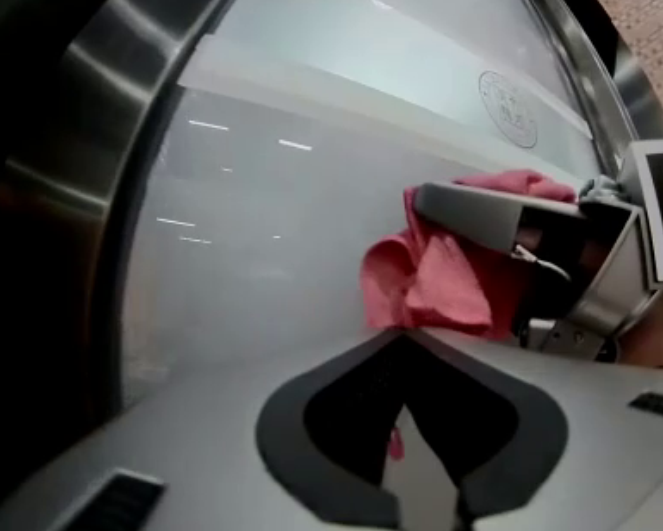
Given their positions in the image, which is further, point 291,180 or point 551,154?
point 551,154

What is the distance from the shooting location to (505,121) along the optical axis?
0.259 metres

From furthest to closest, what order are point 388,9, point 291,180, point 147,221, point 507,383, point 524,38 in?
1. point 524,38
2. point 388,9
3. point 291,180
4. point 147,221
5. point 507,383

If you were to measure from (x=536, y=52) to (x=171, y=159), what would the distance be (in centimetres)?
71.4

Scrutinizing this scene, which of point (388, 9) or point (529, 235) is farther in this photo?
point (388, 9)

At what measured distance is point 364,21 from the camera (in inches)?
7.65

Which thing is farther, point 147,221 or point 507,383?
point 147,221

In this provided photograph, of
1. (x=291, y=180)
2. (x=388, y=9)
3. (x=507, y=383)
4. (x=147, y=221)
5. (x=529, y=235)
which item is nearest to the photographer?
(x=507, y=383)

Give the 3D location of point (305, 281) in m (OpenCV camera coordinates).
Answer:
(-0.016, 0.011, 0.171)

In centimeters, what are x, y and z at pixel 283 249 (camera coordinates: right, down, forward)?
(-3.1, -1.0, 16.8)

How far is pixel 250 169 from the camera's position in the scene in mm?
163

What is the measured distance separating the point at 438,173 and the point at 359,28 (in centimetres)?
17.3

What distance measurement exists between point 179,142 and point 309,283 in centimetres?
12.3

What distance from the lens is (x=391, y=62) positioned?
0.666ft

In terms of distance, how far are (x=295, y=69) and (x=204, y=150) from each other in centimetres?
9.8

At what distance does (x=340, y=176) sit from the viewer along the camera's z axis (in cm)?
18.3

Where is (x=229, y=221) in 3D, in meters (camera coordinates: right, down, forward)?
(-0.063, -0.025, 0.158)

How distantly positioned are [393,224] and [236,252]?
0.113 m

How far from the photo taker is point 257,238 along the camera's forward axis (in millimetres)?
164

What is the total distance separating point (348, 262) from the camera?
0.181 metres

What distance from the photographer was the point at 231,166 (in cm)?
15.9

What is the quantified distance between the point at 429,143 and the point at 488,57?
25.0 centimetres

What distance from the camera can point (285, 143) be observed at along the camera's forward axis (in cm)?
17.0
